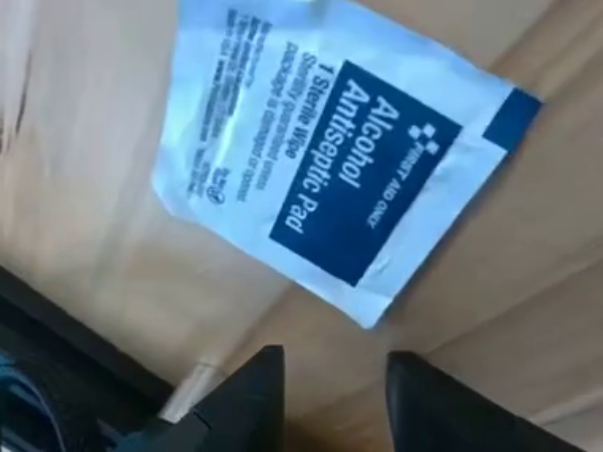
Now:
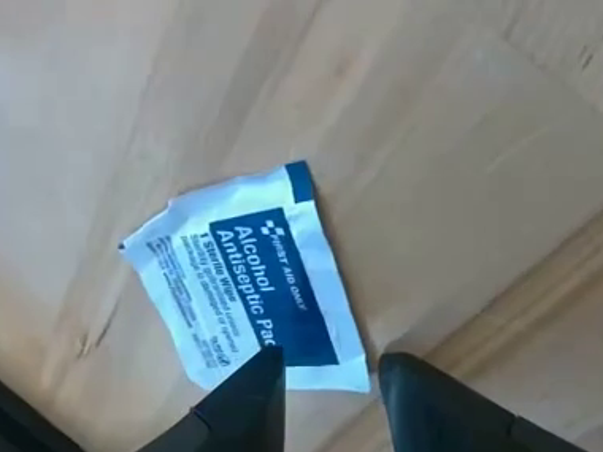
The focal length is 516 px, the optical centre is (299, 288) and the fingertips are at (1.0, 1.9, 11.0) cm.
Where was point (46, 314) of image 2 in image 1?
out of view
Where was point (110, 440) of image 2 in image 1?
[57, 271]
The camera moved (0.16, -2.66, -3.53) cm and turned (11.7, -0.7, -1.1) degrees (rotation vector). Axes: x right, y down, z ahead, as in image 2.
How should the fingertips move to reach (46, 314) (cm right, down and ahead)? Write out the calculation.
Same point in image 1: out of view, so can't triangulate
Depth by eye ~ 14.4 cm
Right of the camera = (x - centre x) * depth / focal length = (46 - 299) * 14.4 / 516 = -7.1 cm
Down from the camera = (y - centre y) * depth / focal length = (314 - 288) * 14.4 / 516 = 0.7 cm
From the fingertips = (right, down, depth) - fingertips = (-7.1, 0.7, 14.4) - (1.0, 1.9, 11.0) = (-8.1, -1.2, 3.4) cm
Between the fingers? no
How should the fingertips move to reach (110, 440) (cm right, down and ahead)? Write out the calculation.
Same point in image 1: (57, 271)
Lens distortion: small
Without the rotation = (57, 271) rotated by (-11.7, 0.7, 1.1) degrees = (61, 372)
Disparity in y = 372 - 440 = -68 px
Pixels from centre = 372 - 288 = 84 px
Depth = (focal length * move down - pixels from centre * move ahead) / disparity = (516 * (-2.66) - 84 * (-3.53)) / (-68) = (-1372.56 - (-296.52)) / (-68) = -1076.04 / (-68) = 15.8 cm
Right of the camera = (x - centre x) * depth / focal length = (110 - 299) * 15.8 / 516 = -5.8 cm
Down from the camera = (y - centre y) * depth / focal length = (440 - 288) * 15.8 / 516 = 4.7 cm
From the fingertips = (right, down, depth) - fingertips = (-5.8, 4.7, 15.8) - (1.0, 1.9, 11.0) = (-6.8, 2.8, 4.8) cm
Between the fingers? no
